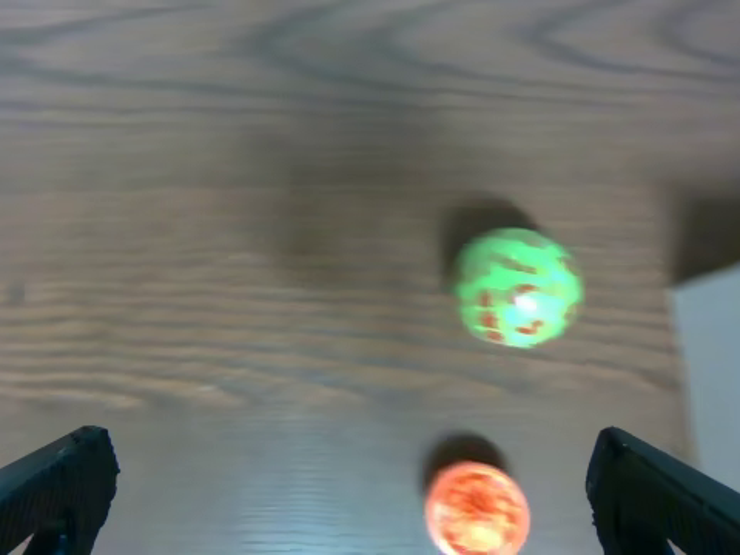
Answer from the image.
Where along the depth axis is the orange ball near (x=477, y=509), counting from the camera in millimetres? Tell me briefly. Somewhere near 269 mm.
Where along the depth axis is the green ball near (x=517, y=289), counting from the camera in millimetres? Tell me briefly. Somewhere near 255 mm.
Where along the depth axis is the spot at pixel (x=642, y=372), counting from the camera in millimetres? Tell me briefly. Somewhere near 312 mm.
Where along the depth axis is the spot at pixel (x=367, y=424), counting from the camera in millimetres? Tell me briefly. Somewhere near 301 mm.
